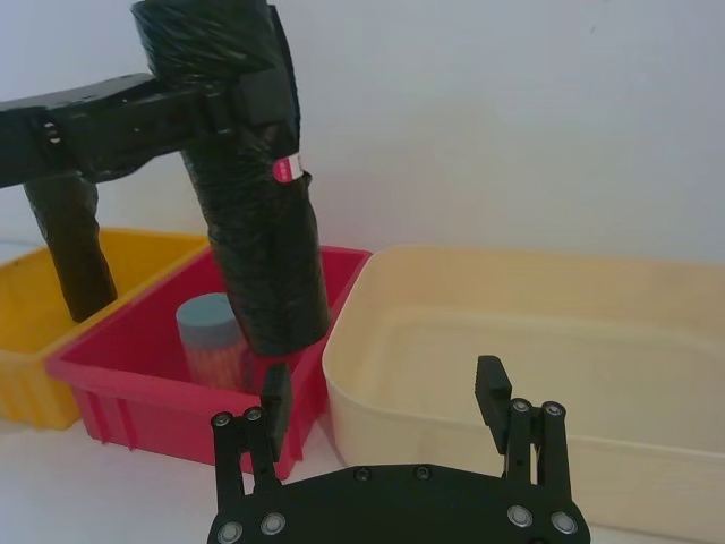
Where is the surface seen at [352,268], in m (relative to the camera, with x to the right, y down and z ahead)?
(-0.012, -0.004, 0.464)

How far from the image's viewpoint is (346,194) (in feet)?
1.74

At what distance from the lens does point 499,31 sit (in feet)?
1.33

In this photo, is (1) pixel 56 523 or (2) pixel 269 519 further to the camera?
(1) pixel 56 523

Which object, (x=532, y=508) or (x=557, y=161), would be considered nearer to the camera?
(x=532, y=508)

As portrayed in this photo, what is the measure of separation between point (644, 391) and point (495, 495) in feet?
1.10

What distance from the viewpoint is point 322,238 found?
563 mm

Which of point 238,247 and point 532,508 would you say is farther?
point 238,247

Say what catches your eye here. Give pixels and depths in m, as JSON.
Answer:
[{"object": "bag", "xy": [255, 205], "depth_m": 0.186}]

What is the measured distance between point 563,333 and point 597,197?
0.14 m

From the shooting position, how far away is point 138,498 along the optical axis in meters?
0.29

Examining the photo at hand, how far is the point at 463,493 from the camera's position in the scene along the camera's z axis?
0.11 m

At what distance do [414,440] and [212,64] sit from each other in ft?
0.67

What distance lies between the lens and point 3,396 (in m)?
0.32

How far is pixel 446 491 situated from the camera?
106 millimetres

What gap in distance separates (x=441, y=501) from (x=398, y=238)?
0.44 meters

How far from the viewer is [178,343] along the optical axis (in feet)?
1.38

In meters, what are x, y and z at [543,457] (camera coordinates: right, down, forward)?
(0.053, 0.055, 0.131)
